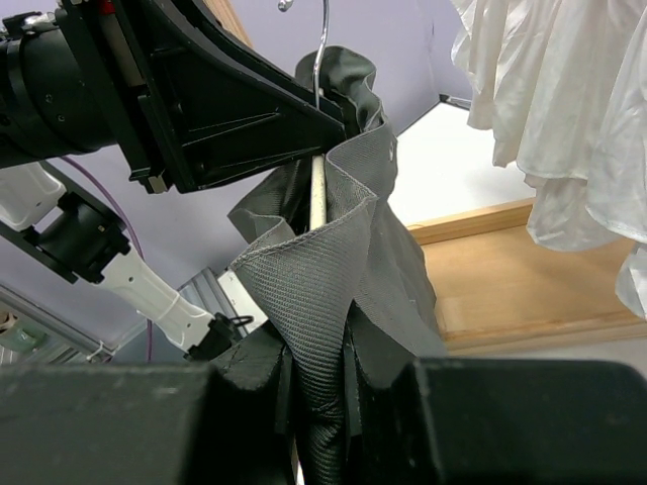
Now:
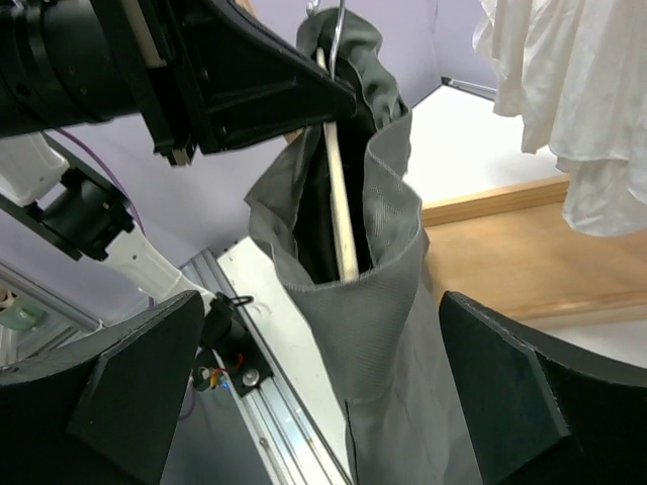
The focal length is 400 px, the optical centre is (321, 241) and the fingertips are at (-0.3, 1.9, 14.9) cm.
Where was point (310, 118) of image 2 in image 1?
[297, 151]
